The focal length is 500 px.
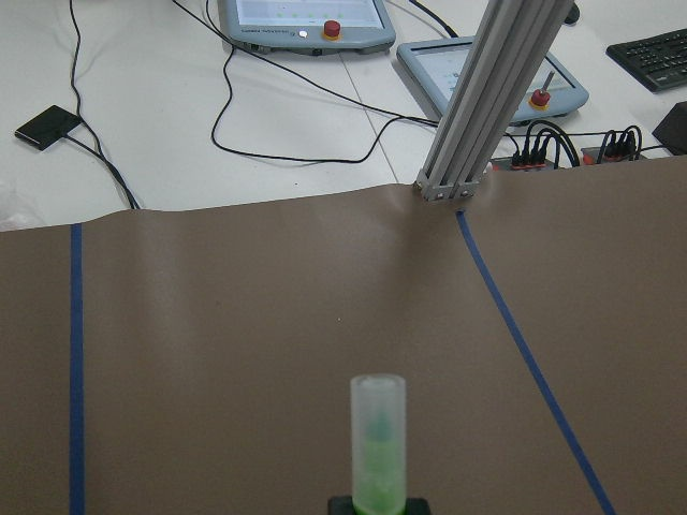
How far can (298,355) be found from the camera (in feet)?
1.471

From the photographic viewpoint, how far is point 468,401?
44.8cm

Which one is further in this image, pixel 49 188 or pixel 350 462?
pixel 49 188

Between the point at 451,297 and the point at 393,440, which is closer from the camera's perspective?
the point at 393,440

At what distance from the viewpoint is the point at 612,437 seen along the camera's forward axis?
1.476ft

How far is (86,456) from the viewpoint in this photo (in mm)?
377

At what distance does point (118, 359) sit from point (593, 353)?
44.6cm

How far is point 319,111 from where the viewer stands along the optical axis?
80.8 cm

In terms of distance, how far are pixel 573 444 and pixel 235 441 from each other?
0.963ft

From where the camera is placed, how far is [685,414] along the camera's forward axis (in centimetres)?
47.4

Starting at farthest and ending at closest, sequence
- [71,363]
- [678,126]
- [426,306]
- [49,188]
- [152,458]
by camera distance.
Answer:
[678,126] → [49,188] → [426,306] → [71,363] → [152,458]

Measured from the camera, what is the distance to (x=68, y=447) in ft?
1.240

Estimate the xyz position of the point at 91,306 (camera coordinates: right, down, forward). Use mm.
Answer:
(-225, 42, 445)

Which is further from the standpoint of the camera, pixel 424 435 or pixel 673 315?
pixel 673 315

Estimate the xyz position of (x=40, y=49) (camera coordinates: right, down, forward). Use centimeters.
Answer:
(-48.3, -33.4, 78.9)

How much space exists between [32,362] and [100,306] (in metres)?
0.068

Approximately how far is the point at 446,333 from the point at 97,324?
0.320 metres

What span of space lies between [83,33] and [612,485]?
964mm

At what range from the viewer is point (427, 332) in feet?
1.583

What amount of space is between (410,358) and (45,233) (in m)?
0.369

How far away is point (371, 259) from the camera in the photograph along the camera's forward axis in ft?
1.710

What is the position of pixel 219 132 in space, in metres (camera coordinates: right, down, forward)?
(-0.185, -0.190, 0.745)

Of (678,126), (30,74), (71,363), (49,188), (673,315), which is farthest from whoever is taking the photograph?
(678,126)
